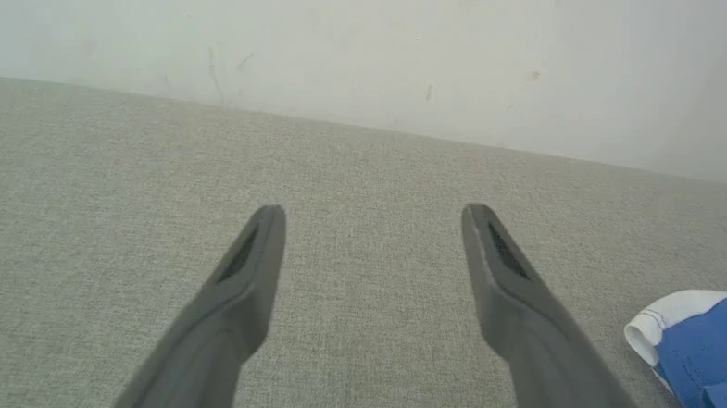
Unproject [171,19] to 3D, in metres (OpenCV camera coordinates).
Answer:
(-0.218, -0.209, 0.507)

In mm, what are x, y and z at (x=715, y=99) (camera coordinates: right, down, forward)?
(472, -138, 567)

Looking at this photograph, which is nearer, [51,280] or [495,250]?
[495,250]

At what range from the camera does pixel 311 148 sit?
35.8cm

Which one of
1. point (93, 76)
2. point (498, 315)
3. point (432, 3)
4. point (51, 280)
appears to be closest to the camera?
point (498, 315)

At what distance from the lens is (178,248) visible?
0.836 ft

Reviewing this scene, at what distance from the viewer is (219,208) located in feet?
0.933

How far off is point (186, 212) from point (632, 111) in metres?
0.566

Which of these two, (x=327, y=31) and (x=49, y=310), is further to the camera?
(x=327, y=31)

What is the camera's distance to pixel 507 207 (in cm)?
31.9

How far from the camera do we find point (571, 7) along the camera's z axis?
49.2 cm

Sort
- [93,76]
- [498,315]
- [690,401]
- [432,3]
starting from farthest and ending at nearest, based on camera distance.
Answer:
[93,76]
[432,3]
[690,401]
[498,315]

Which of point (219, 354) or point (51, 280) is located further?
point (51, 280)

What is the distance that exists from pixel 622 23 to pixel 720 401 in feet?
1.527

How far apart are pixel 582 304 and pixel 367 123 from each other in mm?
388

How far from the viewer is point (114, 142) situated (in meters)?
0.334

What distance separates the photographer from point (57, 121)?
1.152ft

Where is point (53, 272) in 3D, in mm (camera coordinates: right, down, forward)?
(-153, 33, 236)

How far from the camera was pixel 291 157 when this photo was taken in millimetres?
342

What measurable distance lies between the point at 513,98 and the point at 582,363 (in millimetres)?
550

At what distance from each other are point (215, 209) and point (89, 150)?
0.378 ft

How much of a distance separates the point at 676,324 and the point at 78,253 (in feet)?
0.996

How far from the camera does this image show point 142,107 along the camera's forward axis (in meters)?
0.390
